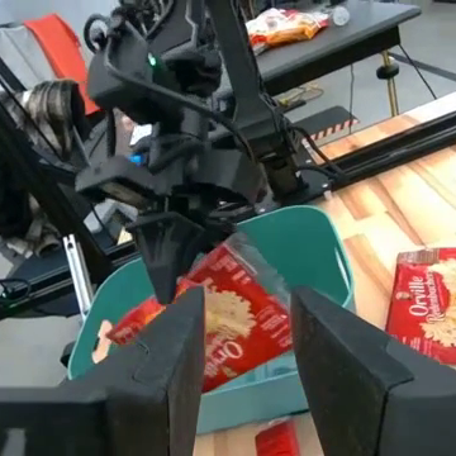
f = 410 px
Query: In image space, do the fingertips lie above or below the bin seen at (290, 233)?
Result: below
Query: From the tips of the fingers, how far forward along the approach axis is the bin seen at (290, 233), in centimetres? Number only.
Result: 34.2
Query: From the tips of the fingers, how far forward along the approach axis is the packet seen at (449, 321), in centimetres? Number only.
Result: 24.7
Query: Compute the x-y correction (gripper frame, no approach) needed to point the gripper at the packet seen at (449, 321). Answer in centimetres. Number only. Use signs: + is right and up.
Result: (+22.0, -16.7)
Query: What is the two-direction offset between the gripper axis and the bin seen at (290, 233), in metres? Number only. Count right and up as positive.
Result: (+0.077, -0.112)
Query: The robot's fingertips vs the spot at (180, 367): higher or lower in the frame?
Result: higher
